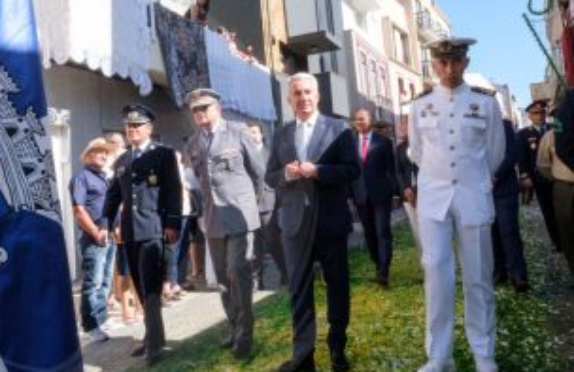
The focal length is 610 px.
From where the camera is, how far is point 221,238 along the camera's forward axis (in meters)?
5.43

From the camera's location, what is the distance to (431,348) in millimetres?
4202

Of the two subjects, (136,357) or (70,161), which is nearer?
(136,357)

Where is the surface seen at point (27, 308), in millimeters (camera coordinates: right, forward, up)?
(-839, 1902, -396)

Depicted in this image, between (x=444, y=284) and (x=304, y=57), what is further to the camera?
(x=304, y=57)

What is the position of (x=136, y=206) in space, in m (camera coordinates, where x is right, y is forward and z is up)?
(-1.41, 5.59, -0.19)

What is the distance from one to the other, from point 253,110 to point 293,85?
468 inches

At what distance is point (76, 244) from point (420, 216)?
7238 mm

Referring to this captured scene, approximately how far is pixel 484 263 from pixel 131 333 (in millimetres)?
4033

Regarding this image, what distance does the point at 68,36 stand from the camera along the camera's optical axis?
28.3 ft

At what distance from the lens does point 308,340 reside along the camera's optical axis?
14.4 ft

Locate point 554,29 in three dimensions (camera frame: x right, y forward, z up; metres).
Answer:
(12.50, 30.11, 7.49)

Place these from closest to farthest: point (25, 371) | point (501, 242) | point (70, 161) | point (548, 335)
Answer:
1. point (25, 371)
2. point (548, 335)
3. point (501, 242)
4. point (70, 161)

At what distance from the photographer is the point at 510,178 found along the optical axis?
6784 millimetres

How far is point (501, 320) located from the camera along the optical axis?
550cm

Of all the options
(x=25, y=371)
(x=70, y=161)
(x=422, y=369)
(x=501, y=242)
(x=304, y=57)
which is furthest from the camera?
(x=304, y=57)

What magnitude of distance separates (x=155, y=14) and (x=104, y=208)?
664 cm

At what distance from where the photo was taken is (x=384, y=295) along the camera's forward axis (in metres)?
6.90

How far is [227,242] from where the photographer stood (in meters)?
5.36

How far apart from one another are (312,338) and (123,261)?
3494 mm

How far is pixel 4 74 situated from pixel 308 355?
3.08 m

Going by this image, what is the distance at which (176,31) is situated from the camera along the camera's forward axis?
1227cm

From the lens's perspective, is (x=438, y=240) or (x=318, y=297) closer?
(x=438, y=240)
